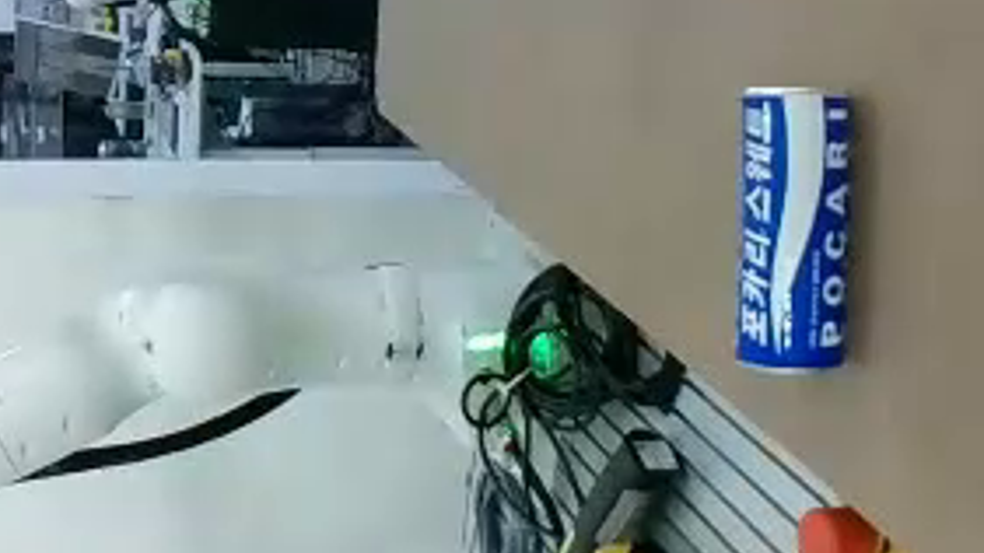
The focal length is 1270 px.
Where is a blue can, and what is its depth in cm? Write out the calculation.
Location: (793, 285)
Opposite edges: (791, 370), (799, 90)
Size in the image = √((799 - 791)² + (370 - 90)²) = 280 px
True size ≈ 13.0 cm
Depth = focal length · true size / size in the image = 1270 · 13.0 / 280 = 59.0 cm
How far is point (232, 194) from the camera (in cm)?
204.3
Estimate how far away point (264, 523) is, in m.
2.12
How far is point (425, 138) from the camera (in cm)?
117.8
